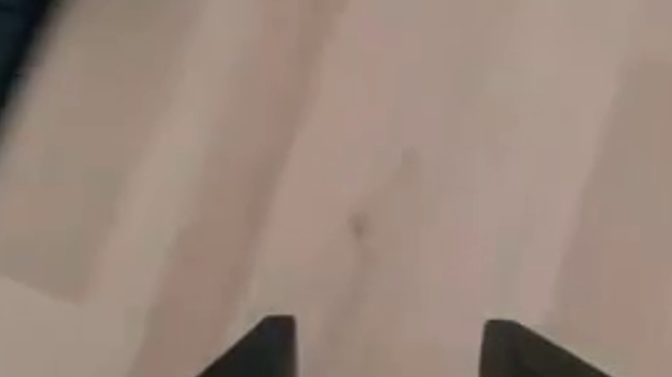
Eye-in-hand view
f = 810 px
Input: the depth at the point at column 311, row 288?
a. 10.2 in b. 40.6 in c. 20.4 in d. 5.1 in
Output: a
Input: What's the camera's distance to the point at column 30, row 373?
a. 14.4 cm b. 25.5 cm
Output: b
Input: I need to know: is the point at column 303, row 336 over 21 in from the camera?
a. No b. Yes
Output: a
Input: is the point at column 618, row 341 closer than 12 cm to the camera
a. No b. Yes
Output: a
